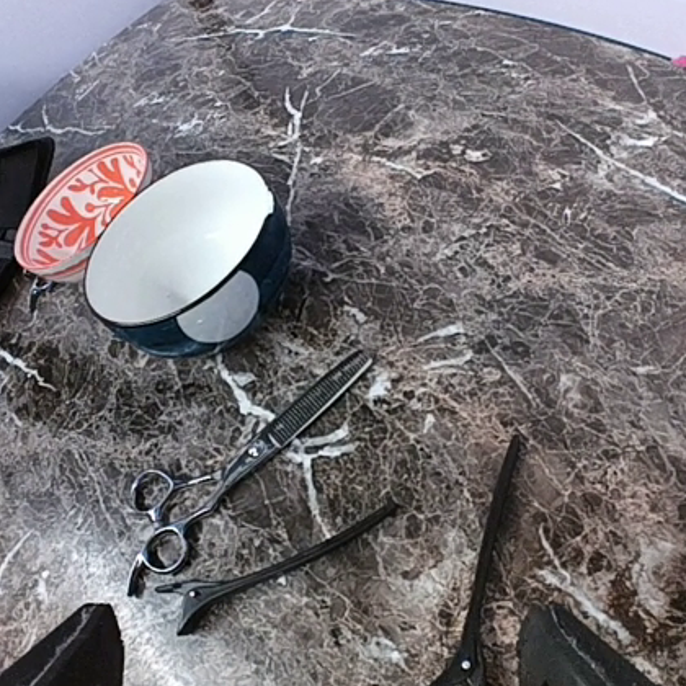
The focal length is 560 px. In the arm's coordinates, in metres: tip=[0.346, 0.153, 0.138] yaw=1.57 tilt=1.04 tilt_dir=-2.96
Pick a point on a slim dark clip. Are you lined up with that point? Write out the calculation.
Slim dark clip: at (263, 575)
Going straight down, the gripper lands at: (423, 654)
Error right in the picture ≈ -0.067 m
Error up in the picture ≈ 0.037 m
Picture right, in the arm's axes = (cos(yaw), sin(yaw)) = (cos(1.57), sin(1.57)) = (0.001, 1.000)
Picture up, in the arm's axes = (-sin(yaw), cos(yaw)) = (-1.000, 0.001)
Move = error right × picture right + error up × picture up = -0.067 × (0.001, 1.000) + 0.037 × (-1.000, 0.001) = (-0.037, -0.067) m
Goal = tip + move = (0.346, 0.153) + (-0.037, -0.067) = (0.309, 0.086) m
Length of the move = √((-0.037)² + (-0.067)²) = 0.077 m
Lined up (within 0.02 m)? 0.077 ≥ 0.02, so no
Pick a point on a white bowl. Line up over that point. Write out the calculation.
White bowl: at (183, 253)
Going straight down, the gripper lands at: (423, 654)
Error right in the picture ≈ -0.114 m
Error up in the picture ≈ 0.214 m
Picture right, in the arm's axes = (cos(yaw), sin(yaw)) = (cos(1.57), sin(1.57)) = (0.001, 1.000)
Picture up, in the arm's axes = (-sin(yaw), cos(yaw)) = (-1.000, 0.001)
Move = error right × picture right + error up × picture up = -0.114 × (0.001, 1.000) + 0.214 × (-1.000, 0.001) = (-0.214, -0.114) m
Goal = tip + move = (0.346, 0.153) + (-0.214, -0.114) = (0.132, 0.039) m
Length of the move = √((-0.214)² + (-0.114)²) = 0.242 m
Lined up before the move (within 0.02 m)? 0.242 ≥ 0.02, so no
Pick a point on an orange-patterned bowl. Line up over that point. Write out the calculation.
Orange-patterned bowl: at (80, 208)
Going straight down, the gripper lands at: (423, 654)
Error right in the picture ≈ -0.220 m
Error up in the picture ≈ 0.297 m
Picture right, in the arm's axes = (cos(yaw), sin(yaw)) = (cos(1.57), sin(1.57)) = (0.001, 1.000)
Picture up, in the arm's axes = (-sin(yaw), cos(yaw)) = (-1.000, 0.001)
Move = error right × picture right + error up × picture up = -0.220 × (0.001, 1.000) + 0.297 × (-1.000, 0.001) = (-0.297, -0.220) m
Goal = tip + move = (0.346, 0.153) + (-0.297, -0.220) = (0.049, -0.067) m
Length of the move = √((-0.297)² + (-0.220)²) = 0.370 m
Lined up before the move (within 0.02 m)? 0.370 ≥ 0.02, so no
